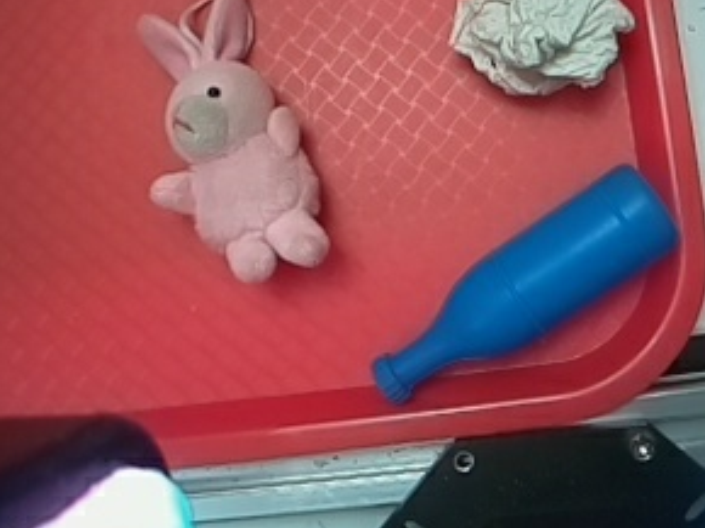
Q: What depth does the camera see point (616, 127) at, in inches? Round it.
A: around 11 inches
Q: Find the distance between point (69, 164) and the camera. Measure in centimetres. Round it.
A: around 31 centimetres
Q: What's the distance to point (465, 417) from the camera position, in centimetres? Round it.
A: around 28 centimetres
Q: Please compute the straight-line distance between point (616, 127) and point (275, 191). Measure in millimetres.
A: around 122 millimetres
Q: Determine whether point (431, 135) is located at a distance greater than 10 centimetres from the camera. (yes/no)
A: yes
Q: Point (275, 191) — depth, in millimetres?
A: around 268 millimetres
